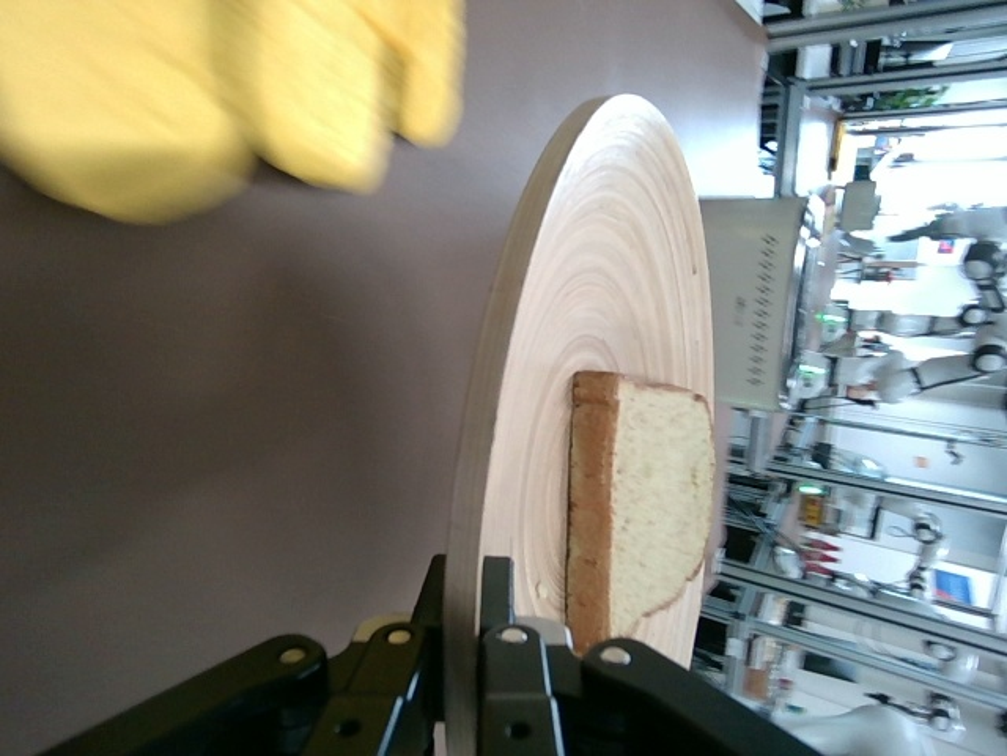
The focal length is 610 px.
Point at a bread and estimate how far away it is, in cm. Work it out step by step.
Location: (641, 440)
Edges: (637, 624), (644, 385)
Size in pixels = sqrt((644 - 637)**2 + (624 - 385)**2) = 239 px
True size ~ 10.4 cm
Distance from the camera = focal length * true size / size in pixels = 610 * 10.4 / 239 = 26.5 cm
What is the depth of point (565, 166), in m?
0.167
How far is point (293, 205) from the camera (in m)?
0.294
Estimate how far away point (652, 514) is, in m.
0.274
